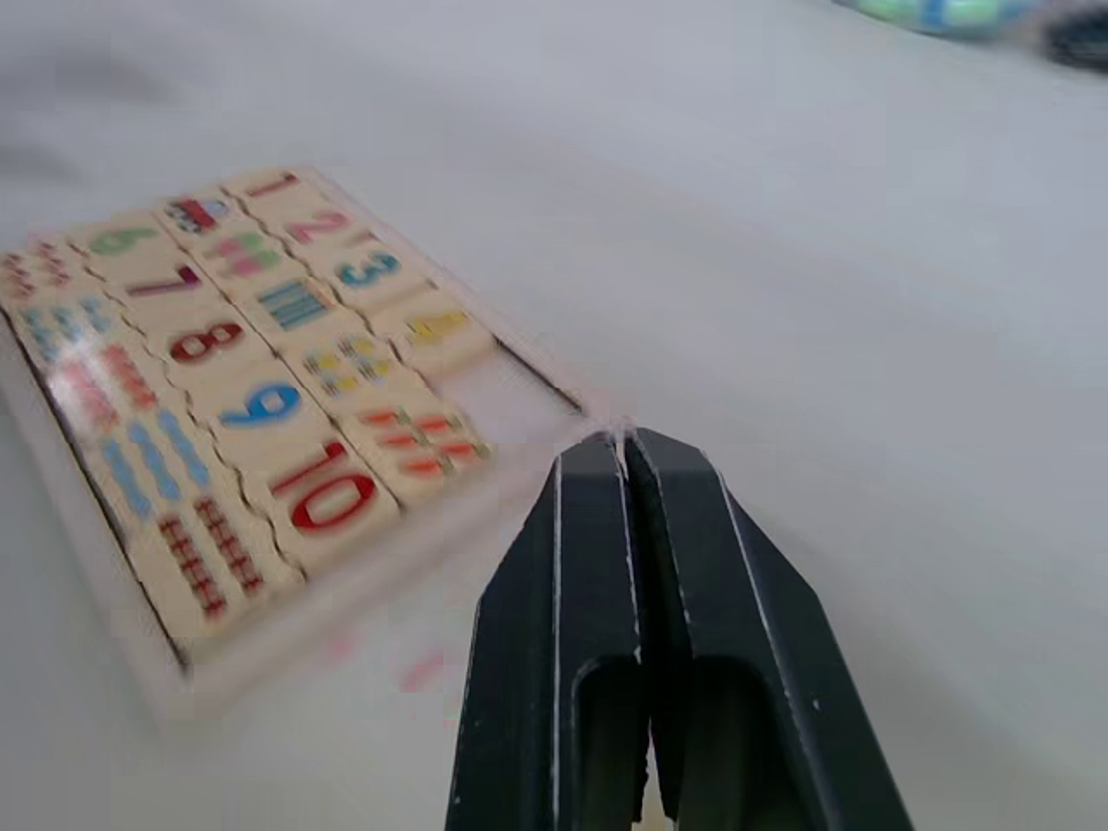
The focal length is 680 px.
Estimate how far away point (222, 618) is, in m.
0.14
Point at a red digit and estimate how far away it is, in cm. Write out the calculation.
Location: (364, 494)
Edges: (293, 522), (374, 481)
Span in the image = √((374 − 293)² + (522 − 481)²) = 91 px
Actual span ≈ 2.1 cm
Distance from the camera = focal length × actual span / span in the image = 680 × 2.1 / 91 = 15.7 cm
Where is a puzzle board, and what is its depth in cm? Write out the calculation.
Location: (267, 405)
Edges: (60, 511), (440, 270)
Span in the image = √((440 − 60)² + (511 − 270)²) = 450 px
Actual span ≈ 13.1 cm
Distance from the camera = focal length × actual span / span in the image = 680 × 13.1 / 450 = 19.8 cm
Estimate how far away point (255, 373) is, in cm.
19.5
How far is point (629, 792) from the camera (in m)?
0.06
